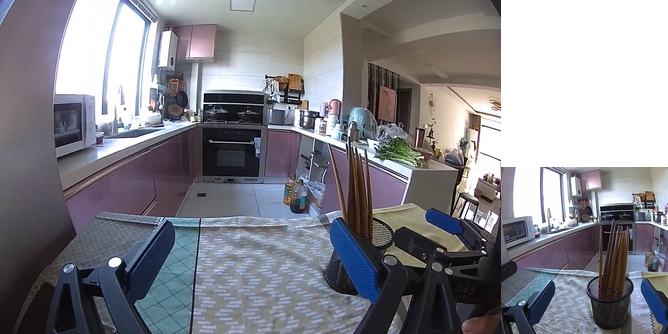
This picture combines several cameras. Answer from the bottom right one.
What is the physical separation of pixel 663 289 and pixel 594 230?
224.6cm

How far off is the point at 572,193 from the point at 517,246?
2.123 metres

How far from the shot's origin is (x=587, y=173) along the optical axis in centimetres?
234.6

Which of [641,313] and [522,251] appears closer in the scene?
[641,313]

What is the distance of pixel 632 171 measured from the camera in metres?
2.102

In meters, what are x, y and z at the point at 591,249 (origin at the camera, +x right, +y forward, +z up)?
(0.140, 2.213, 0.011)

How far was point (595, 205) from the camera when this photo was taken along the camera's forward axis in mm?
2797

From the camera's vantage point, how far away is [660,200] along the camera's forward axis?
174.5 centimetres

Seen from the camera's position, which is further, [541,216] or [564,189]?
[564,189]

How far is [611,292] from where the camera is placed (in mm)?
202

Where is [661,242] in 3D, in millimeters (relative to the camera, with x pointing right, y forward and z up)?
(1226, 1359, 133)

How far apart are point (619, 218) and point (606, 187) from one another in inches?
40.69

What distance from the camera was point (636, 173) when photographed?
2.083m

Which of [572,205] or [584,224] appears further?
[572,205]

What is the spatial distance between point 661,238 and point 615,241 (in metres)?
1.627

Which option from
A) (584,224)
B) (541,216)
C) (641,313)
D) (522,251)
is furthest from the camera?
(584,224)

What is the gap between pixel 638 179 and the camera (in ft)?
7.021

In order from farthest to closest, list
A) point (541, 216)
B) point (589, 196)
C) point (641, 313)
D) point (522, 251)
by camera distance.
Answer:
point (589, 196)
point (541, 216)
point (522, 251)
point (641, 313)

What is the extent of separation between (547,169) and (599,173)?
1.351 metres

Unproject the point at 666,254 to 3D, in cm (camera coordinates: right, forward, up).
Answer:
(107.0, 108.2, -5.2)

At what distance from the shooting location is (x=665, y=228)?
103.5 cm

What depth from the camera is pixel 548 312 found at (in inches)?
9.63

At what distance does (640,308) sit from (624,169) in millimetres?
3182
